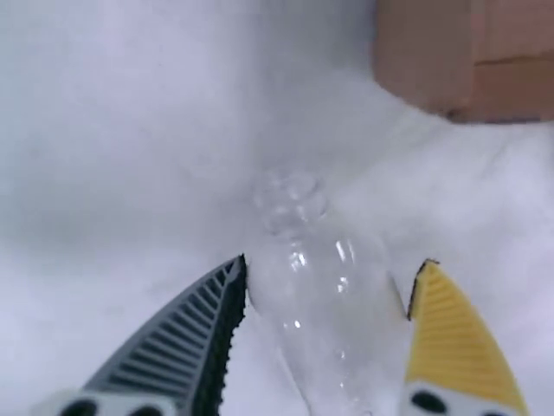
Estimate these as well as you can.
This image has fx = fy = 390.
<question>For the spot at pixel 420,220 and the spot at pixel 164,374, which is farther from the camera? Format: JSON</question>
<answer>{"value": "spot at pixel 420,220"}</answer>
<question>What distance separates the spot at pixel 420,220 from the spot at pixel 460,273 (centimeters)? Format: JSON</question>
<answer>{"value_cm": 2.5}</answer>
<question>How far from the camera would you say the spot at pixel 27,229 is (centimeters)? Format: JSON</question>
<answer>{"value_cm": 12.7}</answer>
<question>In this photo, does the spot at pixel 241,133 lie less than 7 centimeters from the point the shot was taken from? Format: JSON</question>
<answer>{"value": false}</answer>
